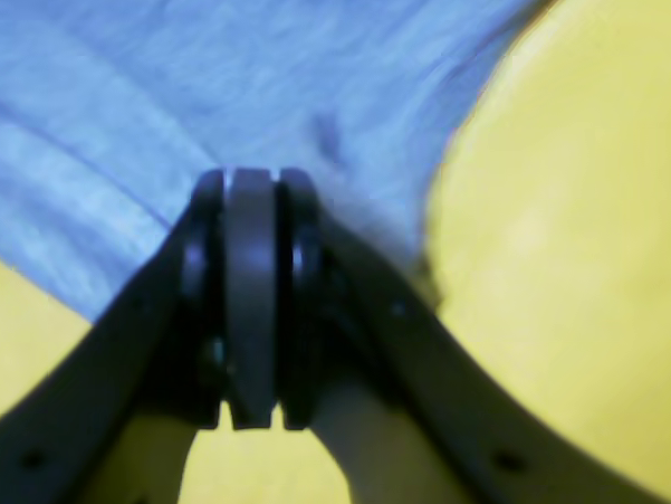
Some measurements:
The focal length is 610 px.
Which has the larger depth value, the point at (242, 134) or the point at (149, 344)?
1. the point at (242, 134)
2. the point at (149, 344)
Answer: 1.
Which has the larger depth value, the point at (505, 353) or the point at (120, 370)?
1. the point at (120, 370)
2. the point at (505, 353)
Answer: 2.
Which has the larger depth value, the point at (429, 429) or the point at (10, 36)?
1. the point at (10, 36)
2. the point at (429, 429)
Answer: 1.
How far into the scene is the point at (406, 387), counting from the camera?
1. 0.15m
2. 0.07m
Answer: 2.
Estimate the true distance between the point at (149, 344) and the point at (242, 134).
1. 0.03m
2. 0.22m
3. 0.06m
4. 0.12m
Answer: 2.
